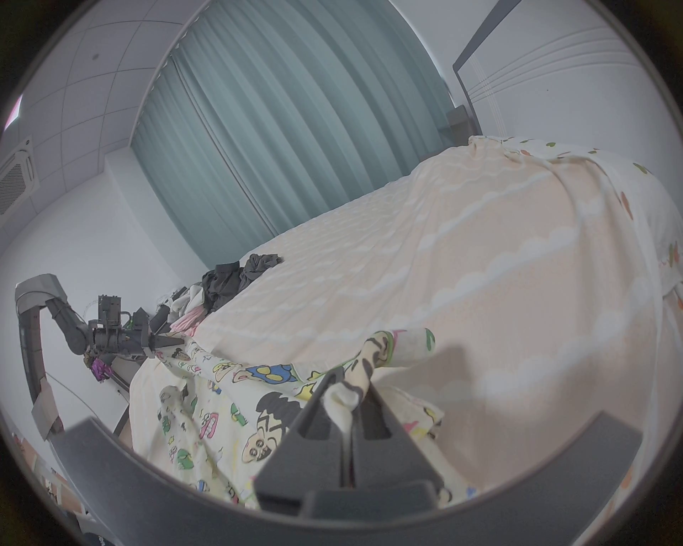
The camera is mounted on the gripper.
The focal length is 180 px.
Input: Check whether the distance from the camera to the spot at pixel [191, 296] exceeds 200 centimetres.
Output: No.
Input: What is the true 3D distance from the spot at pixel [222, 406] to the spot at pixel [383, 146]? Roughly is fine. Spell it out.
Output: One hundred forty-three centimetres.
Input: Does the gap between the lens and the spot at pixel [266, 139] exceed 200 centimetres?
Output: No.
Input: Checking: how far is the spot at pixel [383, 146] from my camera right now? Roughly is fine. Spell it out.
Output: One hundred six centimetres.
Input: Along the viewing direction, how far away is the spot at pixel [421, 149]? Roughly is fine. Spell it out.
Output: One hundred eight centimetres.
Input: Is it the spot at pixel [222, 406] or the spot at pixel [408, 127] that's farther from the camera?
Output: The spot at pixel [408, 127].
Input: Depth of the spot at pixel [260, 118] from the viewer? Roughly is fine. Spell it out.
Output: One hundred eight centimetres.
Input: The spot at pixel [266, 139] is how far from the spot at pixel [421, 149]? Roughly is fine. Spell it out.
Output: One hundred sixteen centimetres.
